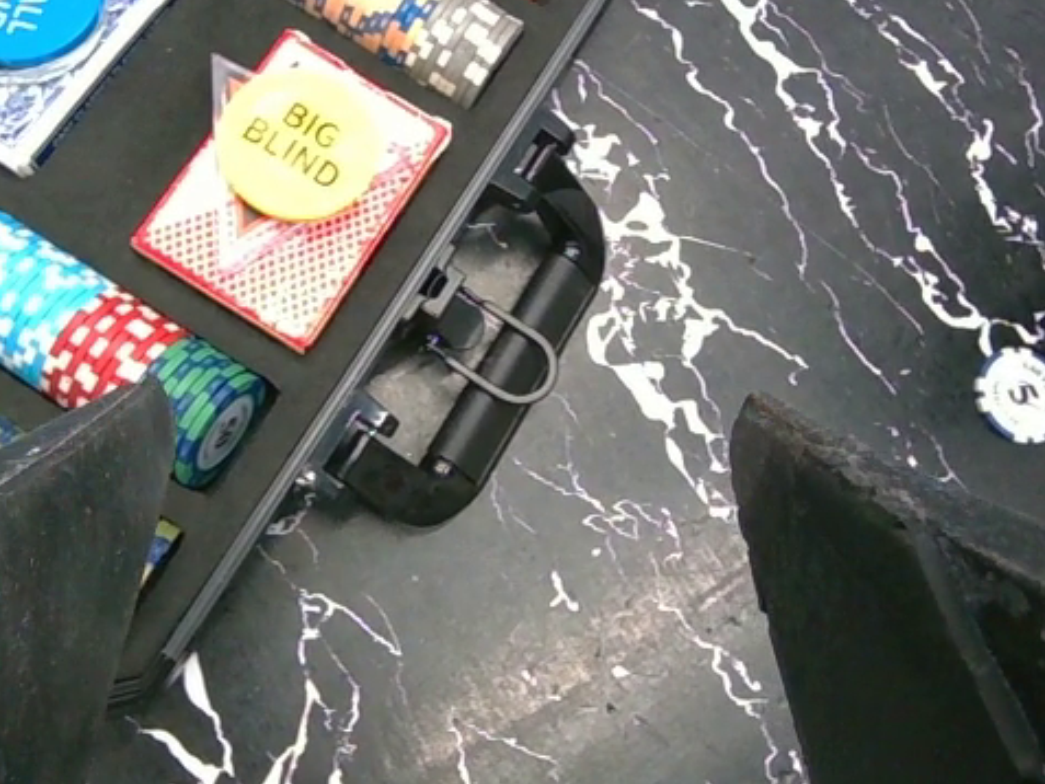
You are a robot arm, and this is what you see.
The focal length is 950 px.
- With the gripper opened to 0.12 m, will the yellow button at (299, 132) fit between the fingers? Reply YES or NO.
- YES
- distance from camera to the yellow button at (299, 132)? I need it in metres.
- 0.295 m
